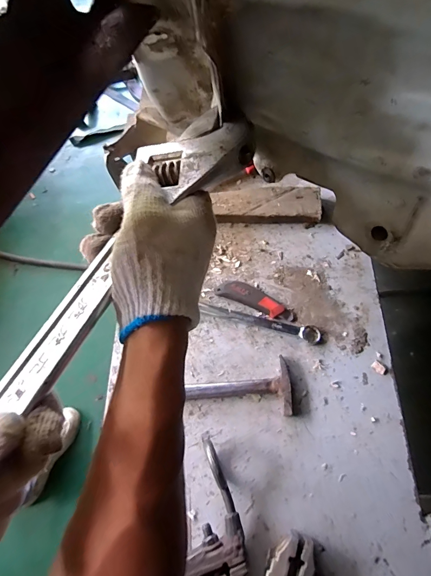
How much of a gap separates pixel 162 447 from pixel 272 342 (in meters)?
0.411

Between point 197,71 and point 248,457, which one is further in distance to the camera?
point 248,457

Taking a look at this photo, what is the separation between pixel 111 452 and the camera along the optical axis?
0.222 metres

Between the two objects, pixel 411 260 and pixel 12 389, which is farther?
pixel 411 260

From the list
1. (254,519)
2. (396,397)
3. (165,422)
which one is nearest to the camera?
(165,422)

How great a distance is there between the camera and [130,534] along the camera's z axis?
0.205 metres

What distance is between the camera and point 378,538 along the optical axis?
18.61 inches

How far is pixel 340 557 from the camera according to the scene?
0.469 metres

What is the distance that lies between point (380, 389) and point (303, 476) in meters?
0.192

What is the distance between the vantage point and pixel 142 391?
223 mm

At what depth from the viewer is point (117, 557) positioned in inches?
8.01

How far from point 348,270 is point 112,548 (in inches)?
23.23

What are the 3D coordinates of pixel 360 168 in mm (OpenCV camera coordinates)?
(116, -94, 264)

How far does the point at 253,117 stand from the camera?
1.005ft

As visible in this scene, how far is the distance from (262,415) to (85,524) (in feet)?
1.257

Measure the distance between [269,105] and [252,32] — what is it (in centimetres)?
6.1

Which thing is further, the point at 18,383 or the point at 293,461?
the point at 293,461

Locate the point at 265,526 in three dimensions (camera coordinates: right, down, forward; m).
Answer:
(0.075, 0.348, 0.494)

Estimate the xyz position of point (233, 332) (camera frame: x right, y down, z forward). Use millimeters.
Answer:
(35, 81, 627)

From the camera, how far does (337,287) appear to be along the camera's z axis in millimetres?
646

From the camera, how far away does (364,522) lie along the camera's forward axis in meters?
0.484

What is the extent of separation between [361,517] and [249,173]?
0.665m

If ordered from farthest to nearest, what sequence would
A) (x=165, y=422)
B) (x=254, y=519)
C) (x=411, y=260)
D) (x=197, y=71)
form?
(x=254, y=519) > (x=197, y=71) > (x=411, y=260) > (x=165, y=422)
